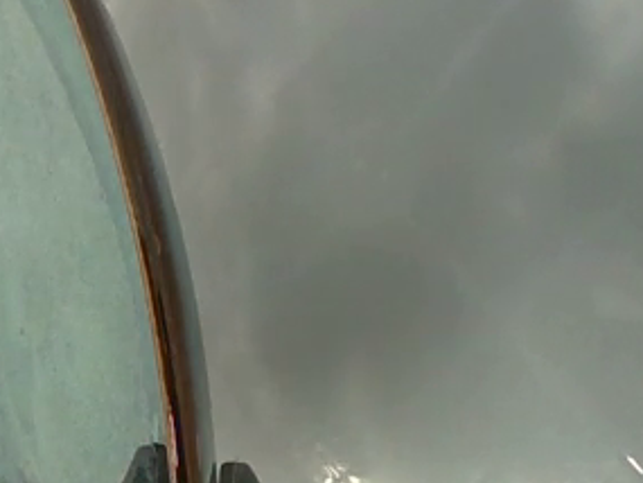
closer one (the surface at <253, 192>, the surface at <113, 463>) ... the surface at <113, 463>
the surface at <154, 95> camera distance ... 306 mm
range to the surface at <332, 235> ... 267 mm
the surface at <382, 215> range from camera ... 257 mm
